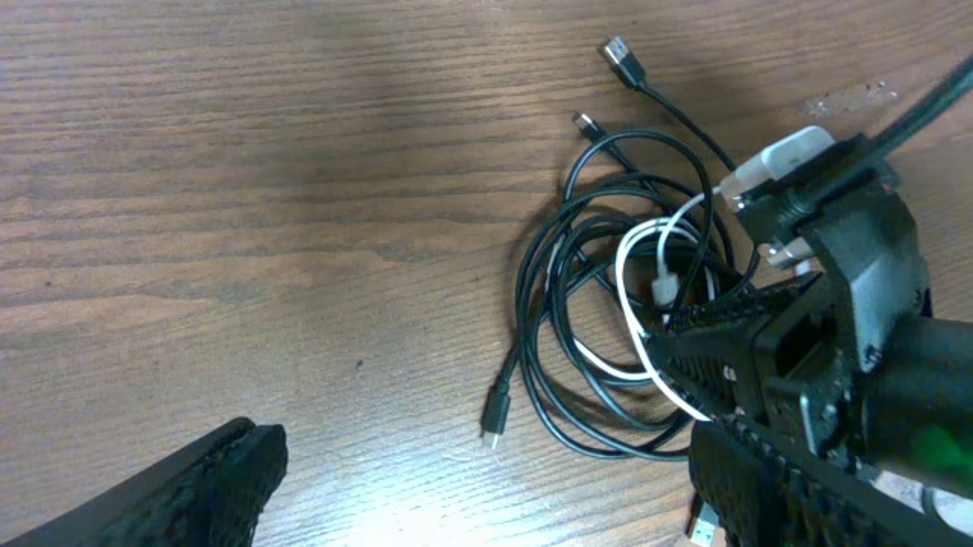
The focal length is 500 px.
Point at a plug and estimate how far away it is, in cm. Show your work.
Pixel: (627, 67)
Edges: (608, 43), (642, 88)
Span in the image = sqrt((642 - 608)**2 + (88 - 43)**2) = 56 px
True span ~ 3.5 cm
Distance = focal length * true span / span in the image = 500 * 3.5 / 56 = 31.2 cm
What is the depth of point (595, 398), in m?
0.270
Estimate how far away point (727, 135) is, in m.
0.320
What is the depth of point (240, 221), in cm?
24.4
